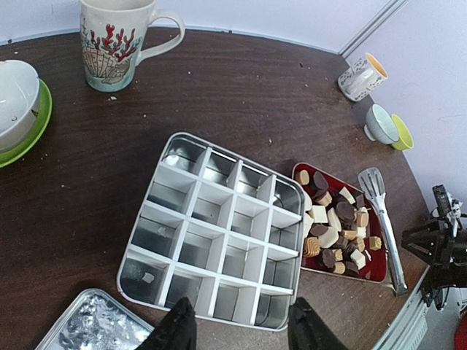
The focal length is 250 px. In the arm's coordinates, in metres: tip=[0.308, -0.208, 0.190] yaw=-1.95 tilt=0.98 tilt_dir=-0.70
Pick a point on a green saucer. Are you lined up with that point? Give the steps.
Green saucer: pixel (34, 133)
Where the gripper would land, going straight down: (170, 300)
Offset right in the image: about -0.196 m
Offset up in the image: about 0.153 m
Image right, in the arm's axes = (cos(yaw), sin(yaw)) = (cos(-1.95), sin(-1.95)) = (-0.370, -0.929)
Image up, in the arm's axes = (-sin(yaw), cos(yaw)) = (0.929, -0.370)
Move = offset right * image right + offset up * image up = -0.196 * (-0.370, -0.929) + 0.153 * (0.929, -0.370) = (0.215, 0.125) m
New position = tip + move = (0.308, -0.208) + (0.215, 0.125) = (0.523, -0.083) m
Length of the move = sqrt(0.215^2 + 0.125^2) = 0.249 m
Lined up (within 0.02 m)? 0.249 >= 0.02, so no
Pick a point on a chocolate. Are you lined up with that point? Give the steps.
Chocolate: pixel (328, 259)
Where the gripper would land, going straight down: (170, 300)
Offset right in the image: about 0.215 m
Offset up in the image: about 0.057 m
Image right, in the arm's axes = (cos(yaw), sin(yaw)) = (cos(-1.95), sin(-1.95)) = (-0.370, -0.929)
Image up, in the arm's axes = (-sin(yaw), cos(yaw)) = (0.929, -0.370)
Move = offset right * image right + offset up * image up = 0.215 * (-0.370, -0.929) + 0.057 * (0.929, -0.370) = (-0.027, -0.221) m
New position = tip + move = (0.308, -0.208) + (-0.027, -0.221) = (0.281, -0.429) m
Length of the move = sqrt((-0.027)^2 + (-0.221)^2) = 0.223 m
Lined up (within 0.02 m)? 0.223 >= 0.02, so no
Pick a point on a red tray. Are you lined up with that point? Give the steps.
Red tray: pixel (373, 273)
Where the gripper would land, going straight down: (170, 300)
Offset right in the image: about 0.349 m
Offset up in the image: about 0.035 m
Image right, in the arm's axes = (cos(yaw), sin(yaw)) = (cos(-1.95), sin(-1.95)) = (-0.370, -0.929)
Image up, in the arm's axes = (-sin(yaw), cos(yaw)) = (0.929, -0.370)
Move = offset right * image right + offset up * image up = 0.349 * (-0.370, -0.929) + 0.035 * (0.929, -0.370) = (-0.097, -0.337) m
New position = tip + move = (0.308, -0.208) + (-0.097, -0.337) = (0.211, -0.545) m
Length of the move = sqrt((-0.097)^2 + (-0.337)^2) = 0.351 m
Lined up (within 0.02 m)? 0.351 >= 0.02, so no
